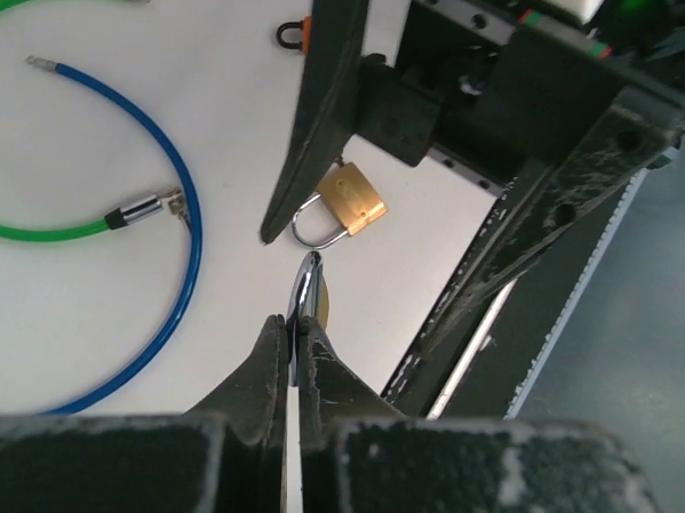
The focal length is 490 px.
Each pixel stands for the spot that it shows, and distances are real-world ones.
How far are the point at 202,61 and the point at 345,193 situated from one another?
22.1 centimetres

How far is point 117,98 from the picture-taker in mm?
515

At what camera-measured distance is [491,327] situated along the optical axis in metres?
0.539

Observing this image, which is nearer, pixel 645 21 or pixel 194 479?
pixel 194 479

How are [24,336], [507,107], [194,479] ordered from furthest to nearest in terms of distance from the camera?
[24,336]
[507,107]
[194,479]

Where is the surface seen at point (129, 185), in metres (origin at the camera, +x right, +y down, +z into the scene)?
(-0.228, -0.076, 0.508)

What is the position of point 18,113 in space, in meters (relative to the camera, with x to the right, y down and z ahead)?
(-0.350, -0.155, 0.503)

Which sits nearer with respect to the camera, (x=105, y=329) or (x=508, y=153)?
(x=508, y=153)

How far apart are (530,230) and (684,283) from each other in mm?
501

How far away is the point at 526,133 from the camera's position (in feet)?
0.659

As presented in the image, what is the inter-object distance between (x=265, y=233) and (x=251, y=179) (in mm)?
314

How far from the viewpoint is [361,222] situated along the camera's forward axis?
0.525m

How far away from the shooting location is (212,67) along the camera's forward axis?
542 millimetres

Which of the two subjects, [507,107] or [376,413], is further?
[507,107]

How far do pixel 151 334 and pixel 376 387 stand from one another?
24.0 cm

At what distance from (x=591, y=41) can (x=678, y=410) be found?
1.754ft

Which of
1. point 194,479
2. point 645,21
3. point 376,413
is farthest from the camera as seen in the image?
point 645,21

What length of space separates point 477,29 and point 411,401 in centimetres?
40.5

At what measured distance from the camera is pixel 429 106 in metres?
0.222

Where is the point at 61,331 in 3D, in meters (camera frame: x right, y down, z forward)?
(-0.286, 0.077, 0.474)

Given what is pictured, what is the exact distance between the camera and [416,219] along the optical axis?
0.550 meters

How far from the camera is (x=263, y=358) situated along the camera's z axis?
0.105 metres

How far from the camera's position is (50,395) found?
463mm
